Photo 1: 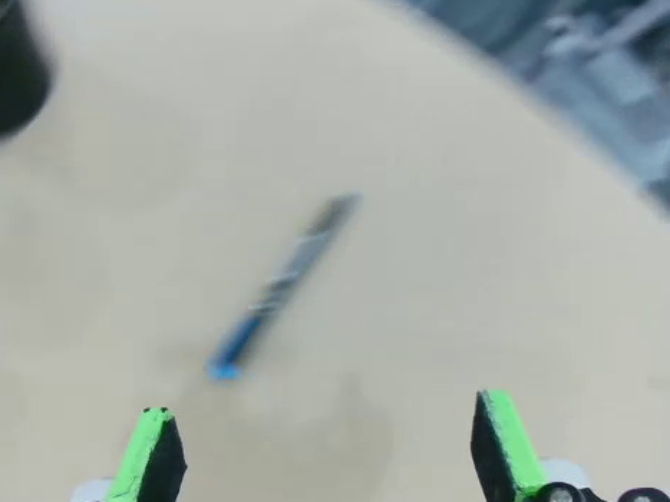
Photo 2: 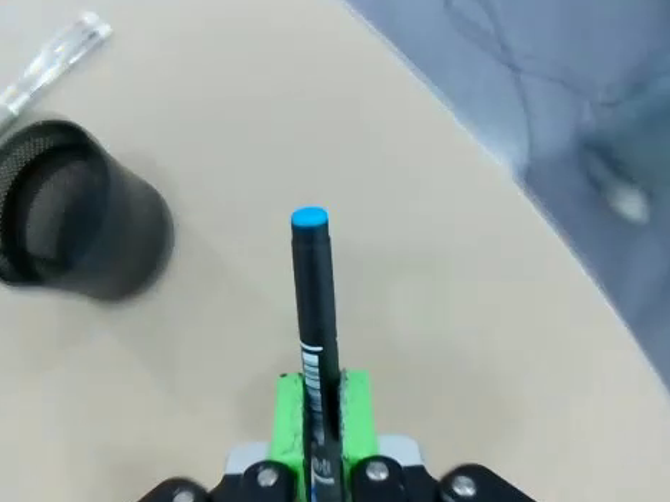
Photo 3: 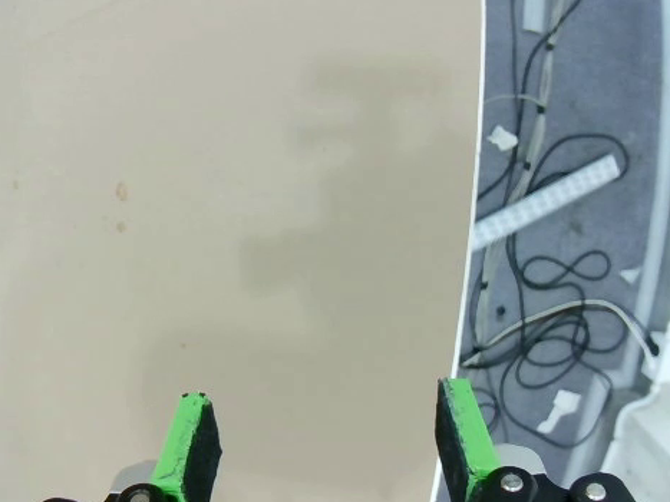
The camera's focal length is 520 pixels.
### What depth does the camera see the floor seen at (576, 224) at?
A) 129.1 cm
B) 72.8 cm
A)

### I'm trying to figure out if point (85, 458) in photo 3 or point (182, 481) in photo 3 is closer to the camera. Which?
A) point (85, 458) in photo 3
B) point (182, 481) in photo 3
B)

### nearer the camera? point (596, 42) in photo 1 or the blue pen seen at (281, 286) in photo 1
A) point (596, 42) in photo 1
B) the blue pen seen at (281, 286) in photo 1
B)

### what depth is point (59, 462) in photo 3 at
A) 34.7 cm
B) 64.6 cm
A)

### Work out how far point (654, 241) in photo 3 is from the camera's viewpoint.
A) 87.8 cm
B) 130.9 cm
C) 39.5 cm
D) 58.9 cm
B)

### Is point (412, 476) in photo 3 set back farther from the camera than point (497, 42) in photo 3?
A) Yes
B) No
B)

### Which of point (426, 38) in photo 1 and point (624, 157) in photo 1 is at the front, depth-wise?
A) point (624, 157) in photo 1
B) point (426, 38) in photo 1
B)

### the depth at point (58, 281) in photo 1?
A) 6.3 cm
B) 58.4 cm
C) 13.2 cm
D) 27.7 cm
D)

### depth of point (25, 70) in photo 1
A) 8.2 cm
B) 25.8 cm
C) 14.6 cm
B)

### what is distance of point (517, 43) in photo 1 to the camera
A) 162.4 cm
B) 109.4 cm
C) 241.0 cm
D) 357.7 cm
B)

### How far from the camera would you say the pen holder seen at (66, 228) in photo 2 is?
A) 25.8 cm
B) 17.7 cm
A)

